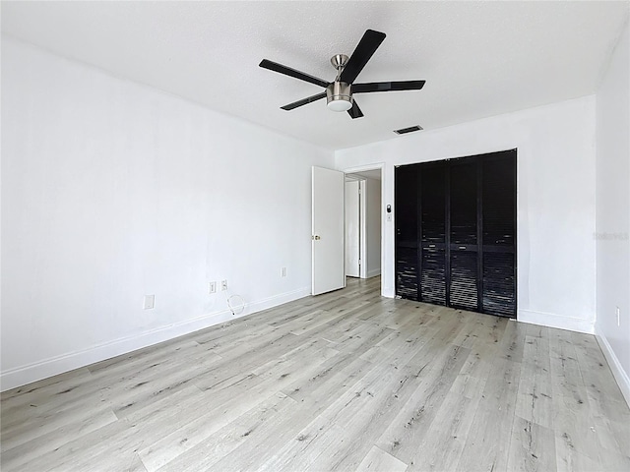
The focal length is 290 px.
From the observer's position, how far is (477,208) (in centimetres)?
359

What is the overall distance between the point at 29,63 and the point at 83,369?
233 centimetres

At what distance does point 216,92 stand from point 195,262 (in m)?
1.74

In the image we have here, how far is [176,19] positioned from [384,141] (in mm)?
3260

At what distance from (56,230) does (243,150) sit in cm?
203

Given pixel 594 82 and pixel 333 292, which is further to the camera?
pixel 333 292

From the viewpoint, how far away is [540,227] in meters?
3.19

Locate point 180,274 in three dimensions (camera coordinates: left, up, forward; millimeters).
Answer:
(1391, -403, 2951)

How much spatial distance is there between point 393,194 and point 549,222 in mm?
1902

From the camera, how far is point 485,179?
354cm

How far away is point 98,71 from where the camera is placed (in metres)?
2.37

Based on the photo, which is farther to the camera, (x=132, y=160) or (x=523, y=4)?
(x=132, y=160)

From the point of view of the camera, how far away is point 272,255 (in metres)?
3.95

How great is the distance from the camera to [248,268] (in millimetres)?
3635

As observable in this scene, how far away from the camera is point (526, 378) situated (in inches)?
82.7

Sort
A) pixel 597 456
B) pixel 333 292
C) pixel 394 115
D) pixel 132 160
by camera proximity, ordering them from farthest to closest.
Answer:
pixel 333 292
pixel 394 115
pixel 132 160
pixel 597 456

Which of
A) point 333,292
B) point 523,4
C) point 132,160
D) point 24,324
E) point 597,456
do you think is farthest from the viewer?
point 333,292

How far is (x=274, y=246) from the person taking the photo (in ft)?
13.0

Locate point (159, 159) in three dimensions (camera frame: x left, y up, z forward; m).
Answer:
(1.51, 0.74, 2.77)

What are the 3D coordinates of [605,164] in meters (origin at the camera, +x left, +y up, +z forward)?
(-2.54, 0.62, 2.48)

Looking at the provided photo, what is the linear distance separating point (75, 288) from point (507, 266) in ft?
14.3

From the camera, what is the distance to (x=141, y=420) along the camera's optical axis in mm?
1685
